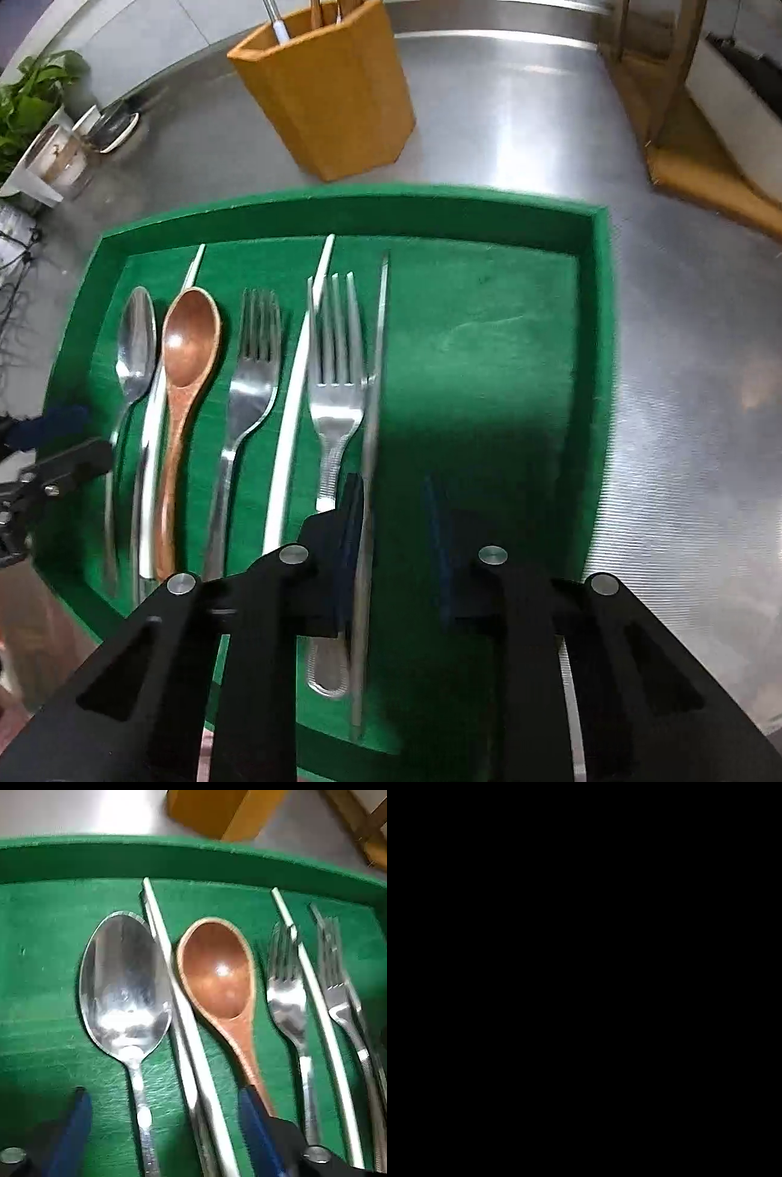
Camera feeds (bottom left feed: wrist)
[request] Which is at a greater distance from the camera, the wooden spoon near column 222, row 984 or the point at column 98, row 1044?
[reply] It's the wooden spoon near column 222, row 984.
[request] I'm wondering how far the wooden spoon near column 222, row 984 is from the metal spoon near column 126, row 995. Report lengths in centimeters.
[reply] approx 5.2 cm
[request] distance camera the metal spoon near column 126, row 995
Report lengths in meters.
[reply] 0.140 m from the camera.
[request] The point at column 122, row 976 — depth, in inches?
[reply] That's 5.5 in.
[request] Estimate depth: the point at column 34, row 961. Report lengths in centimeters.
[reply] Around 14.8 cm.
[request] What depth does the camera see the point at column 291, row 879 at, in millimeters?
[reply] Roughly 214 mm.
